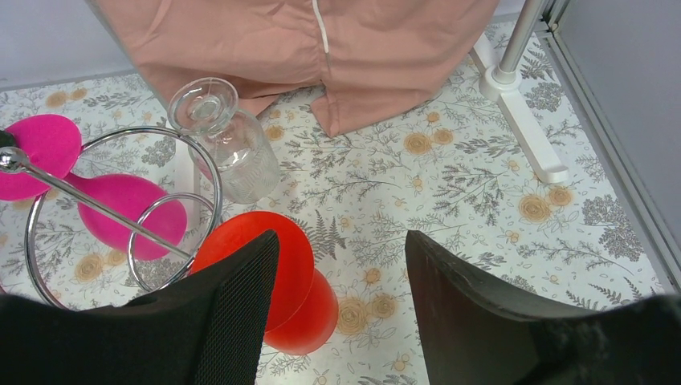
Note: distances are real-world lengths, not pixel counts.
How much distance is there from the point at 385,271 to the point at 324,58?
29.3 cm

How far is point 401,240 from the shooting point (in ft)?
1.495

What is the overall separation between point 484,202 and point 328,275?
0.758ft

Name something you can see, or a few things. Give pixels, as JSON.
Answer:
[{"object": "red wine glass", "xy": [301, 277]}]

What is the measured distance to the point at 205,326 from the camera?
0.072 m

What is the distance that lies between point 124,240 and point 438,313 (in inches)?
13.35

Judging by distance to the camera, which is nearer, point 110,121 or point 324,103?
point 324,103

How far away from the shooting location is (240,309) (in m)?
0.096

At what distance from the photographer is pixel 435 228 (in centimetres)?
45.9

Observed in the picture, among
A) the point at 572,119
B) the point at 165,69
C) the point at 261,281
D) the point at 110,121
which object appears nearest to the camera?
the point at 261,281

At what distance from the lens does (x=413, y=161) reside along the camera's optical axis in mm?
507

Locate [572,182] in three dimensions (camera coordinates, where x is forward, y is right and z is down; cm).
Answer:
(47.1, 31.3, -1.9)

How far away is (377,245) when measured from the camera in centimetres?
45.5

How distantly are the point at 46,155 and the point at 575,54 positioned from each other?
0.762 m

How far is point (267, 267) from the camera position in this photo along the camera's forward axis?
12.6 cm

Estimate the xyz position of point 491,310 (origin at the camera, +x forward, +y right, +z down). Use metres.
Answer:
(0.066, 0.028, 0.022)

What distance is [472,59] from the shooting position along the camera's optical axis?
1.900 ft
